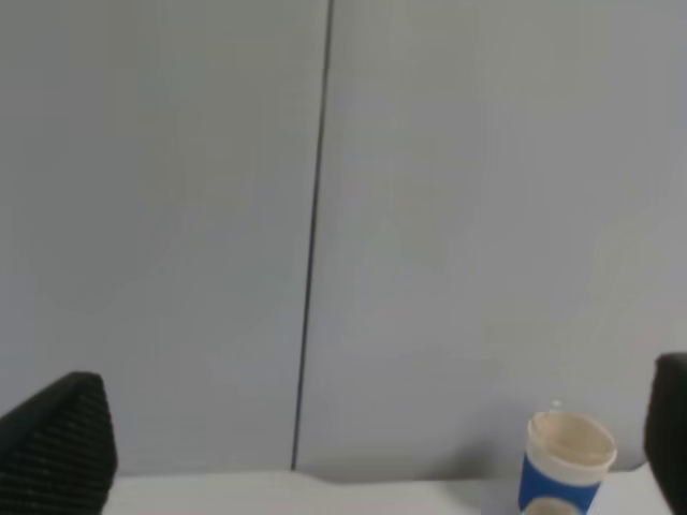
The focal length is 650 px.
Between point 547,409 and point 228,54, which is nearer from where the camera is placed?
point 228,54

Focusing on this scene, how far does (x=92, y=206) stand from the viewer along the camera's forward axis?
438 millimetres

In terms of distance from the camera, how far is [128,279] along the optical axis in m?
0.464

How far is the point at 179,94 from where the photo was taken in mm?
419

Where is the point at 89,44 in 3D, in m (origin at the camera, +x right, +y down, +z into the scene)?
(-0.153, -0.126, 0.398)

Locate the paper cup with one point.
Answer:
(566, 465)

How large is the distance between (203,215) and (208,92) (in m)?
0.084

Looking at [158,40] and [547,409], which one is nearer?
[158,40]

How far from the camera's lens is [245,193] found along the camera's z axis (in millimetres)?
453

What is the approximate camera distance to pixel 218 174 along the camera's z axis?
44.4cm

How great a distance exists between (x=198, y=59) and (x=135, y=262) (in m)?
0.147

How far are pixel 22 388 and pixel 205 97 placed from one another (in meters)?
0.256

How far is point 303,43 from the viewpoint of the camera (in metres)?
0.420

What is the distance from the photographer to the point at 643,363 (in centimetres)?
58.7

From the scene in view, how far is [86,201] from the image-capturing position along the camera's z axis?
436 mm

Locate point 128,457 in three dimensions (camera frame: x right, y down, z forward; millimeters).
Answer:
(-169, 161, 519)

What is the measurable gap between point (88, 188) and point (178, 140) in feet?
0.221
